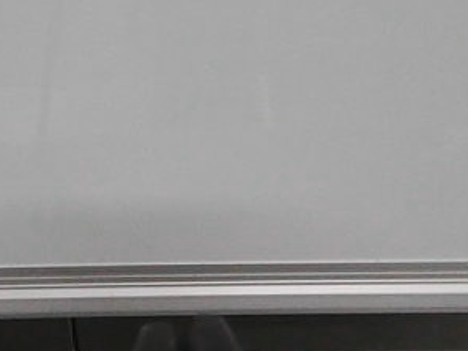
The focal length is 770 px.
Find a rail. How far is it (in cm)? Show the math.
Pixel: (306, 287)
Endpoints: (179, 264), (179, 313)
Size in pixels = 313 - 264 = 49 px
True size ~ 1.7 cm
Depth = focal length * true size / size in pixels = 770 * 1.7 / 49 = 26.7 cm
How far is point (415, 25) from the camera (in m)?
0.220
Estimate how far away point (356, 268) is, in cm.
26.2
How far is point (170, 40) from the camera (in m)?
0.222
